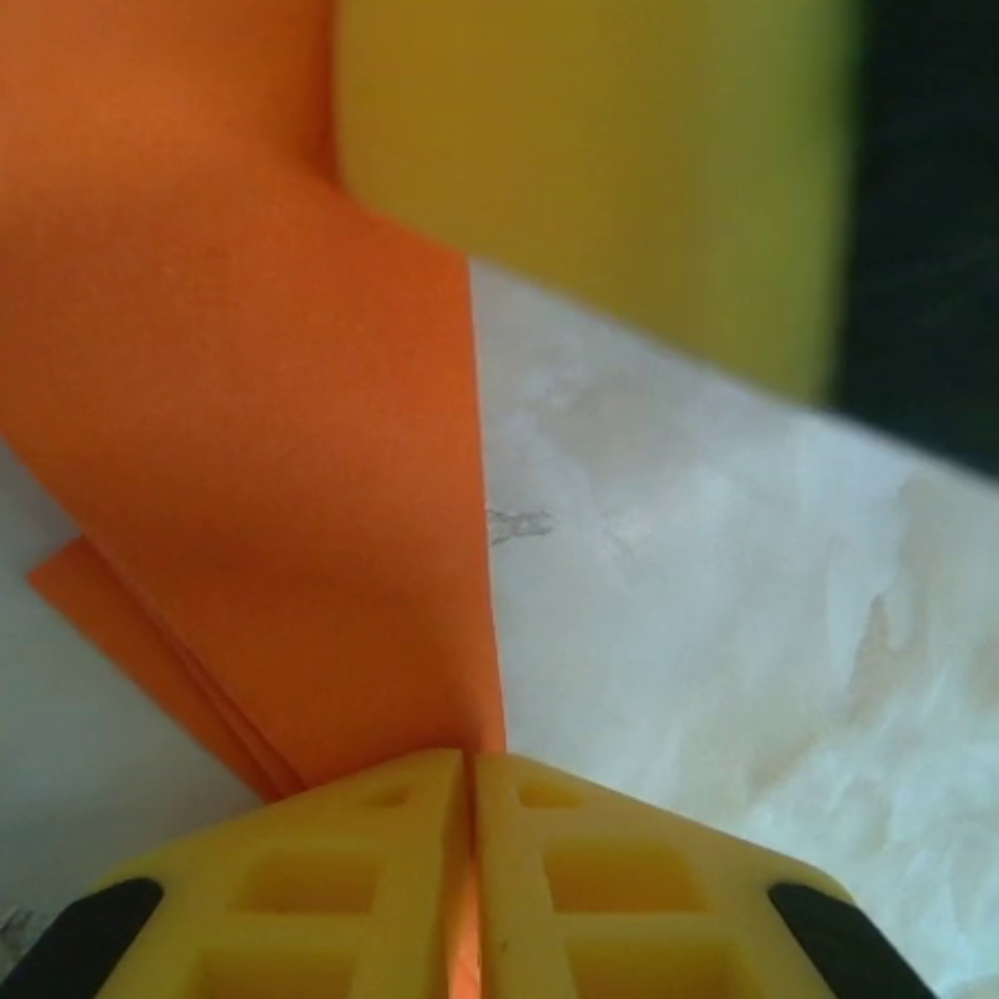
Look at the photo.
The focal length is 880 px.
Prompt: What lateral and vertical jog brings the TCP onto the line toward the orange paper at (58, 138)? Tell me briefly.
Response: 29 mm left and 66 mm up, roughly.

